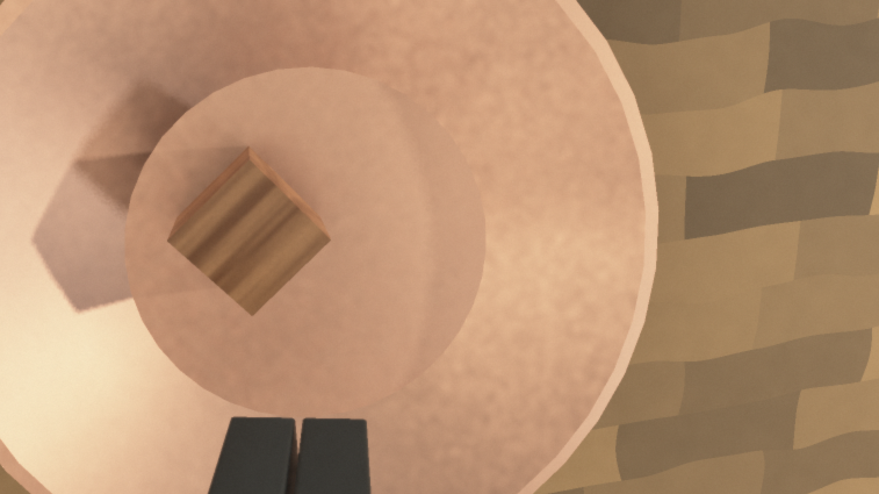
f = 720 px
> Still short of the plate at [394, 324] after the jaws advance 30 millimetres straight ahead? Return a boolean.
true
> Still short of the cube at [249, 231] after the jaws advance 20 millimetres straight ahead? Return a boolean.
true
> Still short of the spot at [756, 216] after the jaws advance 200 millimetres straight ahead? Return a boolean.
false
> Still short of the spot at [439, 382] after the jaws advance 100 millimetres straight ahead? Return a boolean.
false
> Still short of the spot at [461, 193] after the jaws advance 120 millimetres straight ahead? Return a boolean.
false
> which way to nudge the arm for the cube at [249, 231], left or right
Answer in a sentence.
With respect to the fingers, the cube at [249, 231] is located on the left.
